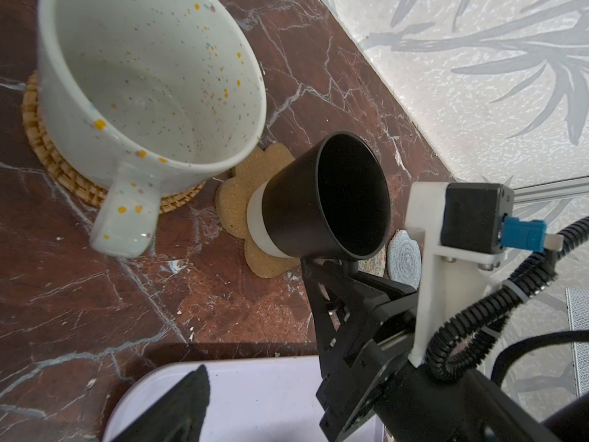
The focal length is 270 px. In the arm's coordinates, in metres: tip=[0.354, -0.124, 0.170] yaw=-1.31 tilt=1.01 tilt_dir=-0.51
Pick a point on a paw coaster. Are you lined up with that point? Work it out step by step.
Paw coaster: at (237, 191)
Going straight down, the gripper lands at: (168, 335)
Offset right in the image ≈ 0.042 m
Offset up in the image ≈ 0.110 m
Image right, in the arm's axes = (cos(yaw), sin(yaw)) = (cos(-1.31), sin(-1.31)) = (0.258, -0.966)
Image up, in the arm's axes = (-sin(yaw), cos(yaw)) = (0.966, 0.258)
Move = offset right · image right + offset up · image up = 0.042 · (0.258, -0.966) + 0.110 · (0.966, 0.258) = (0.117, -0.012) m
Target = tip + move = (0.354, -0.124) + (0.117, -0.012) = (0.471, -0.136) m
Length of the move = √(0.117² + (-0.012)²) = 0.118 m
Lined up (within 0.02 m)? 0.118 ≥ 0.02, so no
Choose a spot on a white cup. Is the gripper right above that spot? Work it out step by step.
White cup: at (149, 74)
Going straight down, the gripper lands at: (168, 335)
Offset right in the image ≈ -0.035 m
Offset up in the image ≈ 0.168 m
Image right, in the arm's axes = (cos(yaw), sin(yaw)) = (cos(-1.31), sin(-1.31)) = (0.258, -0.966)
Image up, in the arm's axes = (-sin(yaw), cos(yaw)) = (0.966, 0.258)
Move = offset right · image right + offset up · image up = -0.035 · (0.258, -0.966) + 0.168 · (0.966, 0.258) = (0.153, 0.077) m
Target = tip + move = (0.354, -0.124) + (0.153, 0.077) = (0.507, -0.047) m
Length of the move = √(0.153² + 0.077²) = 0.171 m
Lined up (within 0.02 m)? 0.171 ≥ 0.02, so no
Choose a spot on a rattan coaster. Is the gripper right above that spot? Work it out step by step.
Rattan coaster: at (45, 149)
Going straight down, the gripper lands at: (168, 335)
Offset right in the image ≈ -0.076 m
Offset up in the image ≈ 0.105 m
Image right, in the arm's axes = (cos(yaw), sin(yaw)) = (cos(-1.31), sin(-1.31)) = (0.258, -0.966)
Image up, in the arm's axes = (-sin(yaw), cos(yaw)) = (0.966, 0.258)
Move = offset right · image right + offset up · image up = -0.076 · (0.258, -0.966) + 0.105 · (0.966, 0.258) = (0.082, 0.101) m
Target = tip + move = (0.354, -0.124) + (0.082, 0.101) = (0.436, -0.023) m
Length of the move = √(0.082² + 0.101²) = 0.130 m
Lined up (within 0.02 m)? 0.130 ≥ 0.02, so no
